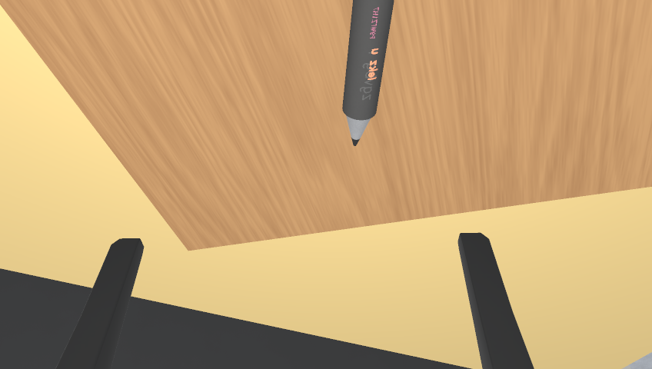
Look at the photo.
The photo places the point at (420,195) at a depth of 27.3 cm.
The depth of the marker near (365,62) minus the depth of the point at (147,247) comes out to -12.1 cm.
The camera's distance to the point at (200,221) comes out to 29.8 cm.
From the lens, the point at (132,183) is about 27.8 cm away.
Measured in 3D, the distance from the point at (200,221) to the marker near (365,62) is 14.9 cm.
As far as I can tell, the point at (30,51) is 22.2 cm from the camera.
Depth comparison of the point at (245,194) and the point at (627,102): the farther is the point at (245,194).
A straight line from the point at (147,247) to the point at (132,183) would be 5.8 cm long.
